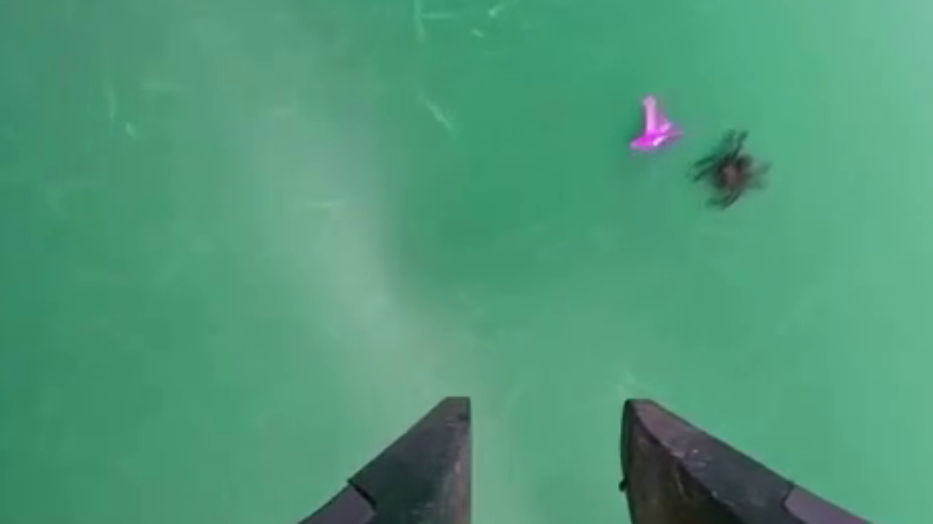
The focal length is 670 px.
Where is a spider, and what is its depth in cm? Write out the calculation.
Position in the image: (734, 171)
Edge pixels: (715, 150), (748, 189)
Size in pixels = sqrt((748 - 715)**2 + (189 - 150)**2) = 51 px
Physical size ~ 2.4 cm
Distance = focal length * physical size / size in pixels = 670 * 2.4 / 51 = 31.5 cm
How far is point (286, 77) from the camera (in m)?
0.29
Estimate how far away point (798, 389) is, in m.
0.33
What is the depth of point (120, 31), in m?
0.28
